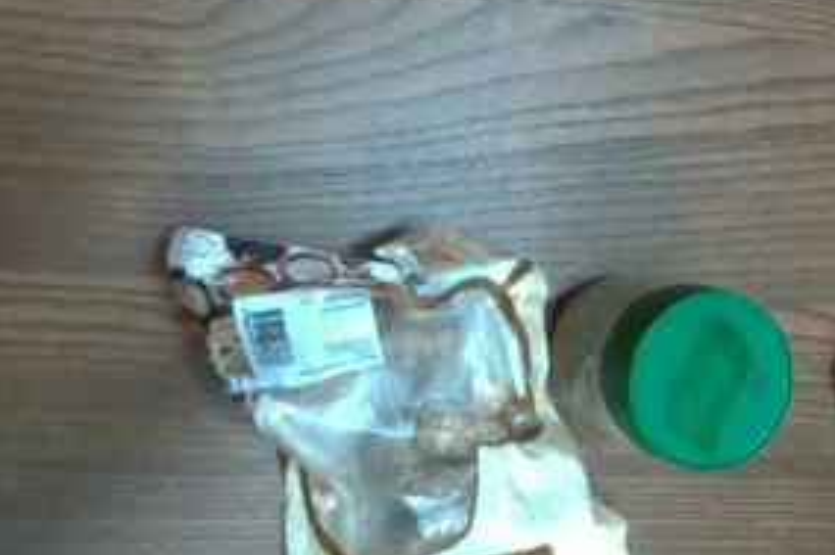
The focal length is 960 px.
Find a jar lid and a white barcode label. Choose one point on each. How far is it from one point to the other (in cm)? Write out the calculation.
Jar lid: pixel (695, 356), depth ≈ 34.1 cm
White barcode label: pixel (304, 327), depth ≈ 34.6 cm
Difference across the image ≈ 14.1 cm
Depth difference = 34.6 - 34.1 = 0.5 cm
Total distance = √(difference across the image² + depth difference²) = √(14.1² + 0.5²) = 14.1 cm
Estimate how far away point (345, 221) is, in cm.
38.9
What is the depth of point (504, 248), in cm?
40.7
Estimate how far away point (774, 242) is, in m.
0.437
